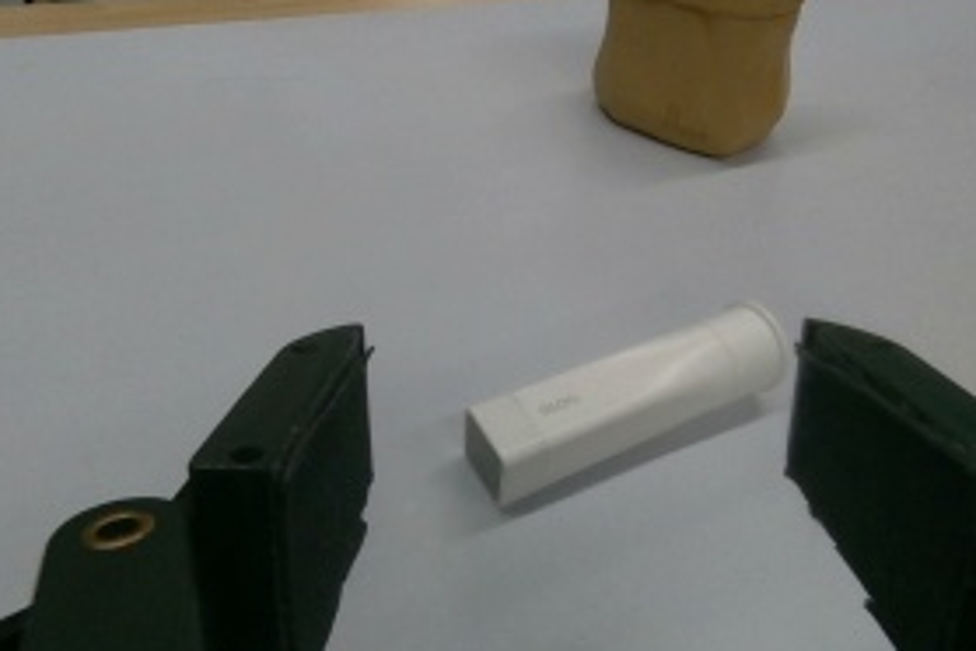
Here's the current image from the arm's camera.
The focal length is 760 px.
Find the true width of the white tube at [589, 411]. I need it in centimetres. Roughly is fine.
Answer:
2 cm
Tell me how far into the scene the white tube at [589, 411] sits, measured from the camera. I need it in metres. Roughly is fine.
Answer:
0.19 m
